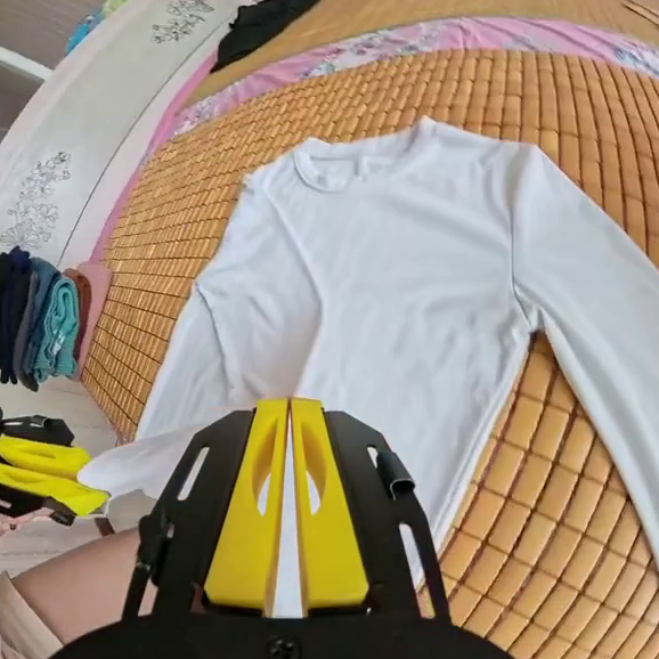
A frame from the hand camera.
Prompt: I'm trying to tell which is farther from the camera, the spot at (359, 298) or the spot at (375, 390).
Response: spot at (359, 298)

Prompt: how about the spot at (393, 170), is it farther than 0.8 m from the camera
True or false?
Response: False.

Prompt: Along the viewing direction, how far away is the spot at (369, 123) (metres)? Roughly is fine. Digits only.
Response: 0.45

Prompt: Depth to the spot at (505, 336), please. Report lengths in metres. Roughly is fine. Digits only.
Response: 0.25

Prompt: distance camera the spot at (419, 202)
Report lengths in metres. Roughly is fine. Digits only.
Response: 0.35

